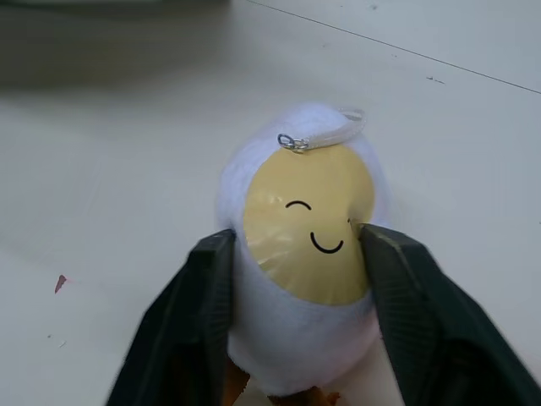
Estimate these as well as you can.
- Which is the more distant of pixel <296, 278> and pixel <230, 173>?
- Pixel <230, 173>
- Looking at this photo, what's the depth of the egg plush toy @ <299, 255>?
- Roughly 0.087 m
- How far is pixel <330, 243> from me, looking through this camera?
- Roughly 0.090 m
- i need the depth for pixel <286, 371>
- Roughly 0.089 m
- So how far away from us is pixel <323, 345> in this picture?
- Roughly 0.086 m
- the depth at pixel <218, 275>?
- Roughly 0.074 m
